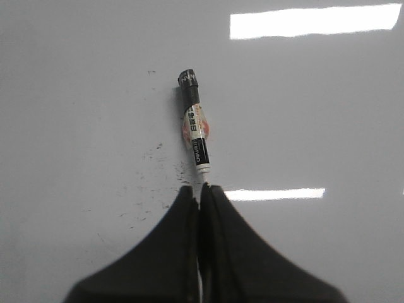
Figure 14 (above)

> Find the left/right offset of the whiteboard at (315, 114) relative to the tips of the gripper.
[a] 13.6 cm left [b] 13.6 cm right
b
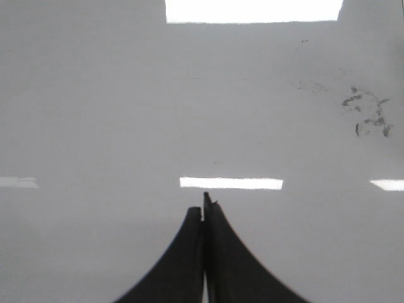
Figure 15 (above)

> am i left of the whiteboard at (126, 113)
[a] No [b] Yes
a
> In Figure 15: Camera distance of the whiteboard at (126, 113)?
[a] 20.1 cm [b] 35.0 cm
b
